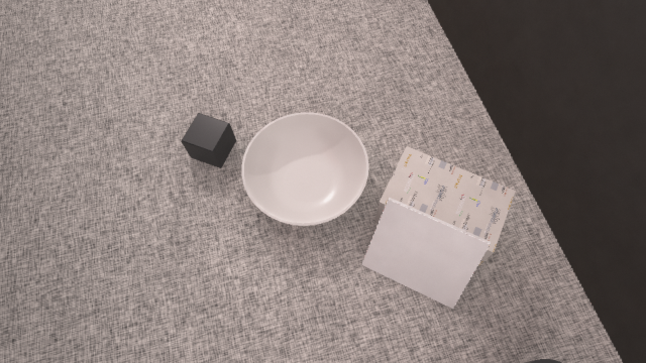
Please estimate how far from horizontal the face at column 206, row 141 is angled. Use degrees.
0
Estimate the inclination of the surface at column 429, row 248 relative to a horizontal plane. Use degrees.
52
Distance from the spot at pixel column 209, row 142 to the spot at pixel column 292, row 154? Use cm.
11.4
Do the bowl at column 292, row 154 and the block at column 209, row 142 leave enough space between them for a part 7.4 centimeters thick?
No
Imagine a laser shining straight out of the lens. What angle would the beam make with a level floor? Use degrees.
64
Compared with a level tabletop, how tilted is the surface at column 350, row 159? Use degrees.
47
